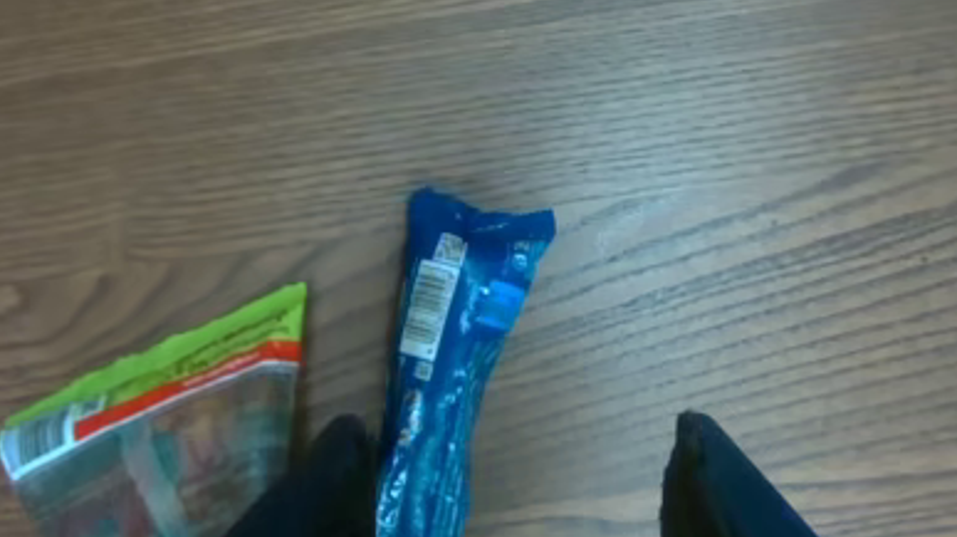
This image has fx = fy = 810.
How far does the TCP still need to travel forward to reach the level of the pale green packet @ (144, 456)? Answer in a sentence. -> The fingertips would come level with the pale green packet @ (144, 456) after a forward move of 5.9 inches.
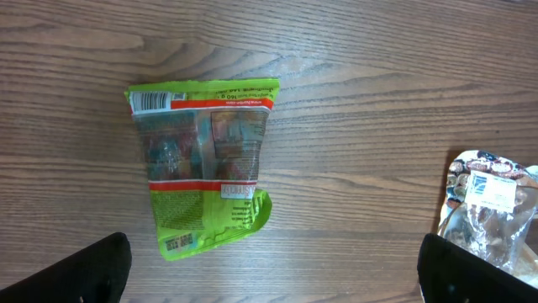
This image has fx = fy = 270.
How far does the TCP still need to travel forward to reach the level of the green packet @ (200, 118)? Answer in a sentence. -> The fingertips would come level with the green packet @ (200, 118) after a forward move of 6.4 inches.
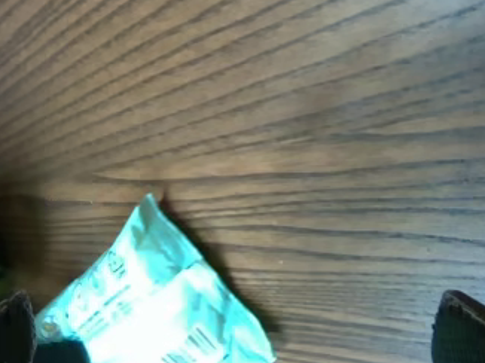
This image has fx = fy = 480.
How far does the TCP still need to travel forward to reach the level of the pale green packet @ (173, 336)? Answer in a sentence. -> The fingertips would come level with the pale green packet @ (173, 336) after a forward move of 3.3 inches.
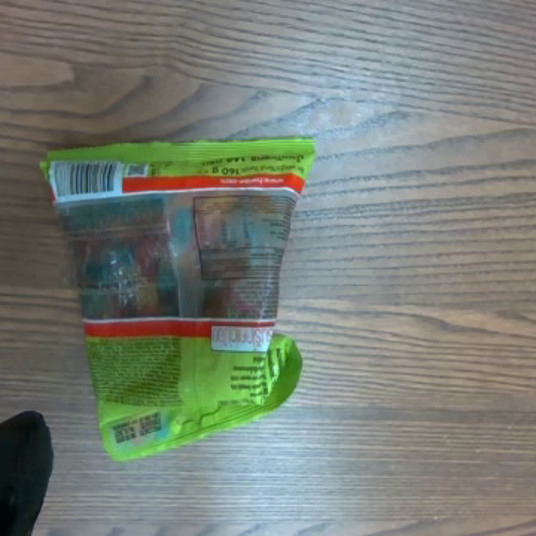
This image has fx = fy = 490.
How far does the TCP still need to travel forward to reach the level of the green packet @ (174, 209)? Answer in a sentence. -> The fingertips would come level with the green packet @ (174, 209) after a forward move of 6.4 inches.
